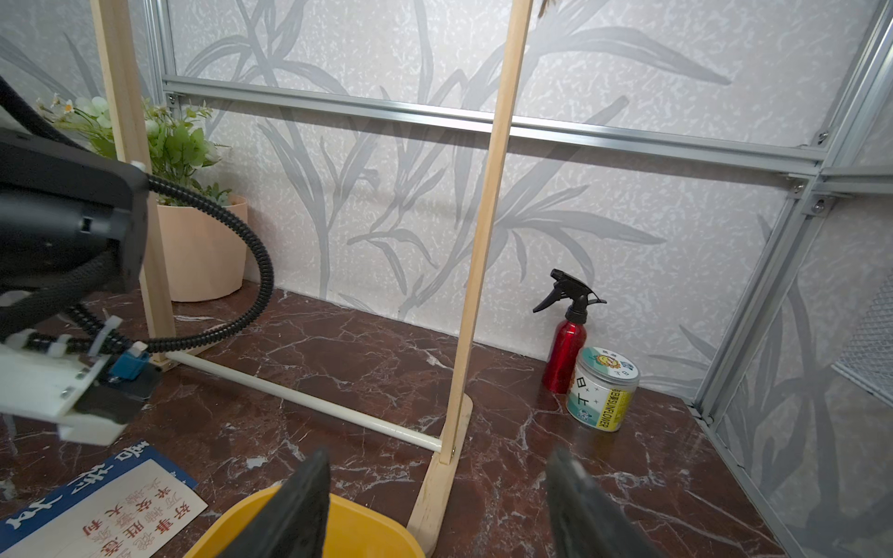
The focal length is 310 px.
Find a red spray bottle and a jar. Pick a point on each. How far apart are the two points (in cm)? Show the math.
Red spray bottle: at (569, 287), depth ≈ 48.4 cm
Jar: at (606, 375), depth ≈ 43.4 cm
Offset in the image plane ≈ 11.6 cm
Depth offset = 48.4 − 43.4 = 5.0 cm
Straight-line distance = √(offset in the image plane² + depth offset²) = √(11.6² + 5.0²) = 12.6 cm
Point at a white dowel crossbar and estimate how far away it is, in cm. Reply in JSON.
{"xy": [361, 419], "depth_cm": 38.7}
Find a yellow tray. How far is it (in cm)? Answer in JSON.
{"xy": [364, 533], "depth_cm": 24.7}
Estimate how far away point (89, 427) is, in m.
0.197
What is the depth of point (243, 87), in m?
0.634
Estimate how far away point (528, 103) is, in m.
0.545
